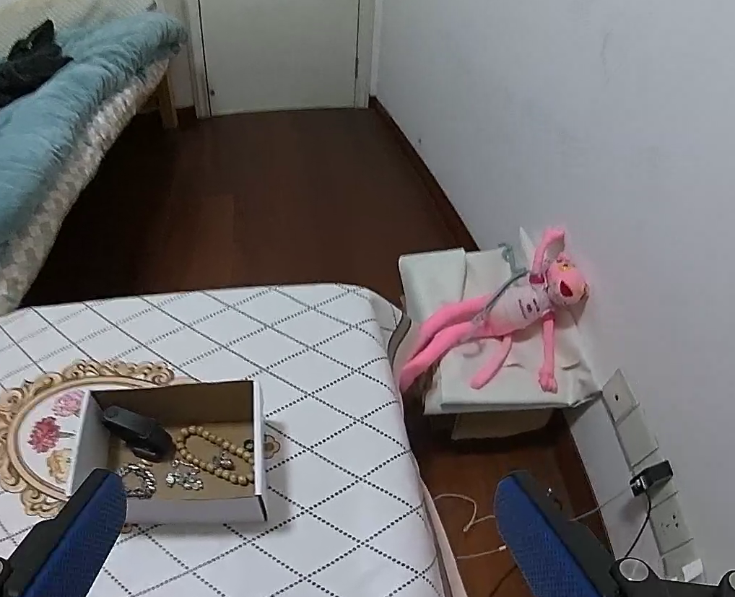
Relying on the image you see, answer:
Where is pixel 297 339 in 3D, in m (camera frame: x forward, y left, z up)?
(0.542, 0.086, -0.050)

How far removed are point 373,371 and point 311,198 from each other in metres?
1.19

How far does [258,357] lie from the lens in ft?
1.69

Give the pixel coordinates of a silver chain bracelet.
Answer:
(142,474)

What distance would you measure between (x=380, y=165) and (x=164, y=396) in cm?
160.8

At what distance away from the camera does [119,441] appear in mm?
408

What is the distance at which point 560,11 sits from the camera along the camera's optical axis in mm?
735

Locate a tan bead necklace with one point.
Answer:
(214, 458)

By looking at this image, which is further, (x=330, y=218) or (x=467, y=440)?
(x=330, y=218)

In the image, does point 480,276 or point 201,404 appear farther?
point 480,276

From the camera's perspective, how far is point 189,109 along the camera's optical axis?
83.62 inches

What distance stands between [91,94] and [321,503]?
1.25 metres

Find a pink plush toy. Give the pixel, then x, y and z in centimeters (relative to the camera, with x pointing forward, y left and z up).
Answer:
(508, 316), at (89.4, -29.4, -3.3)

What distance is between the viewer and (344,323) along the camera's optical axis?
1.868 ft

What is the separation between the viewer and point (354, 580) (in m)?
0.34

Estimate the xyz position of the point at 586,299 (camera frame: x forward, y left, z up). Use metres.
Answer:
(0.833, -0.449, 0.008)

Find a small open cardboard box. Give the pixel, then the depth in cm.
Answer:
(211, 508), 33.2 cm

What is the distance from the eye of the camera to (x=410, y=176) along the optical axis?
180.5 cm

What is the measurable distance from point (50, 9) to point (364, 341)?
86.53 inches

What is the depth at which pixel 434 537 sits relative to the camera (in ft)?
1.37

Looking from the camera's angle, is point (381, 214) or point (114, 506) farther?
point (381, 214)
